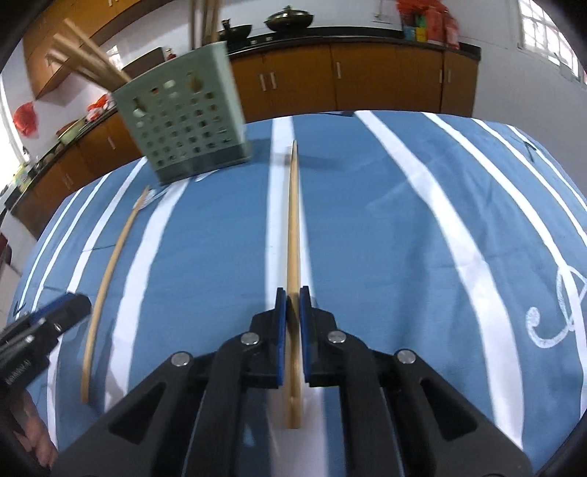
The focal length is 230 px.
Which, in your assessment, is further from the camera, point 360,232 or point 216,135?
point 216,135

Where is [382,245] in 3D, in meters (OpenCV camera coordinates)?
(0.062, 0.004, 0.147)

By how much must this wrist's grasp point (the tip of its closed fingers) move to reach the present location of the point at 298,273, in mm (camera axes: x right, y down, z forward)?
(3, -16, 10)

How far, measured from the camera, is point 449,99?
108.7 centimetres

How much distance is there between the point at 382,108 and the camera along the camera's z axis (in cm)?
120.4

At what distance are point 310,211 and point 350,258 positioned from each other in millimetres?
54

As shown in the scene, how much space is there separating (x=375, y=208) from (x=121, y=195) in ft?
1.142

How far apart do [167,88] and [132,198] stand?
165 millimetres

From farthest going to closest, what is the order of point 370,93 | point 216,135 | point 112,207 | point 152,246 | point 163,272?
point 370,93 > point 112,207 > point 216,135 > point 152,246 > point 163,272

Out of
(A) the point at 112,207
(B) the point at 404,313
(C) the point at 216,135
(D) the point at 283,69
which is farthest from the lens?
(D) the point at 283,69

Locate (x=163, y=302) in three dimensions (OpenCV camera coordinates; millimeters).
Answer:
(-96, 47, 143)

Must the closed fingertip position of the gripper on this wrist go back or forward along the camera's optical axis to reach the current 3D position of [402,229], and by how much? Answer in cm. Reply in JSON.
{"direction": "forward", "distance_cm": 2.3}

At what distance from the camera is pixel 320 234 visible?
0.162 meters

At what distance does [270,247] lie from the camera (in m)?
0.162

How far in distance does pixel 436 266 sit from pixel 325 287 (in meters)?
0.077

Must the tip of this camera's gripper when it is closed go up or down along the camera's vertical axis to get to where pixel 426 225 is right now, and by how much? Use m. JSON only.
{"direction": "up", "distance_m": 0.047}

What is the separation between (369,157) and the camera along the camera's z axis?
0.219 meters

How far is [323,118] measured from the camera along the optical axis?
30.6cm

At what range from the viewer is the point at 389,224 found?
0.516 feet

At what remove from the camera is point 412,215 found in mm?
159

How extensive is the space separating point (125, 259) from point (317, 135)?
26.7cm

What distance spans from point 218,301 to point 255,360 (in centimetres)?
7.9

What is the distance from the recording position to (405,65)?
954 millimetres

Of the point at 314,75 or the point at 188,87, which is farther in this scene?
the point at 314,75

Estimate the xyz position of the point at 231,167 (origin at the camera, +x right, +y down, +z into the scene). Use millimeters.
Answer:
(-70, -84, 246)

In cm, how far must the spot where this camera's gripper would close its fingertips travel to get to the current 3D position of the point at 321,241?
4.9
